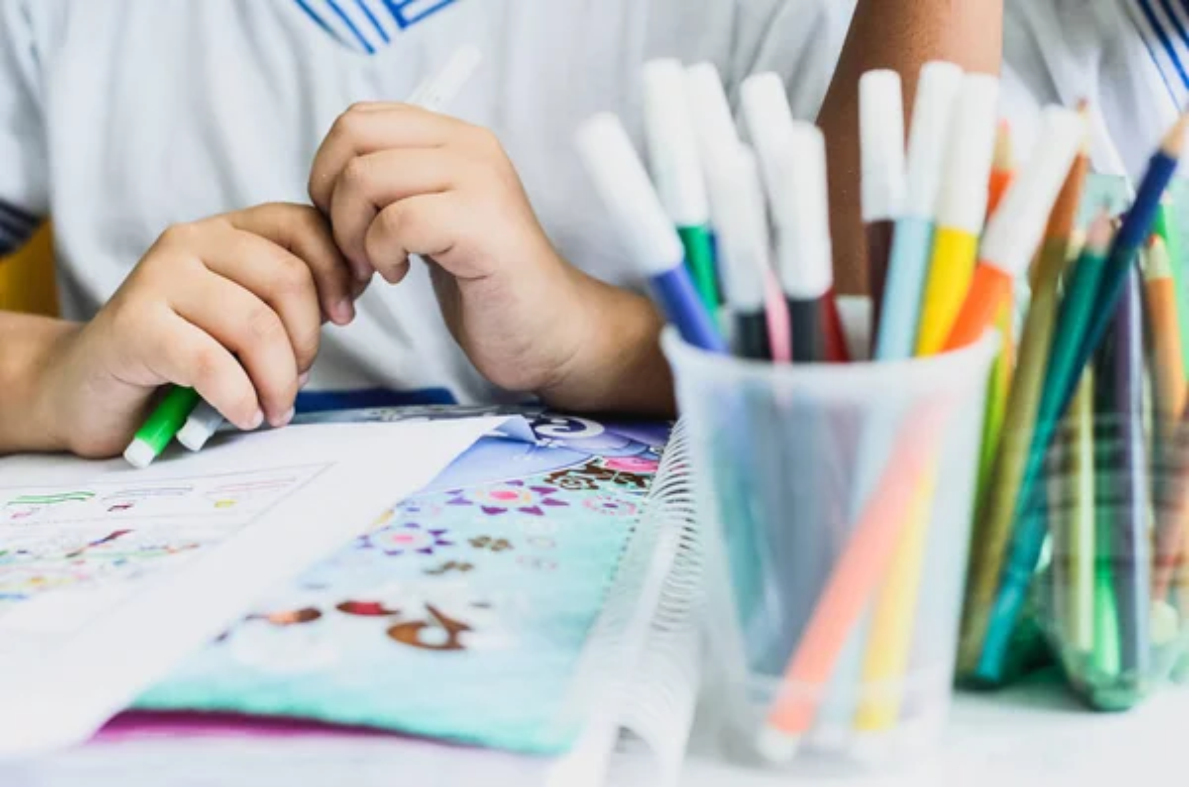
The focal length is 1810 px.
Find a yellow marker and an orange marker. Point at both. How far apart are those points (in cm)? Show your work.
Yellow marker: pixel (932, 341), depth ≈ 41.0 cm
Orange marker: pixel (853, 585), depth ≈ 40.1 cm
Difference across the image ≈ 5.7 cm
Depth difference = 41.0 - 40.1 = 0.9 cm
Distance = √(difference across the image² + depth difference²) = √(5.7² + 0.9²) = 5.8 cm
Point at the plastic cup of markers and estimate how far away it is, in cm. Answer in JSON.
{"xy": [831, 548], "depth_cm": 40.3}
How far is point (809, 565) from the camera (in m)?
0.405
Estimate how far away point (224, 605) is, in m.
0.468
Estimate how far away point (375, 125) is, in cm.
61.2
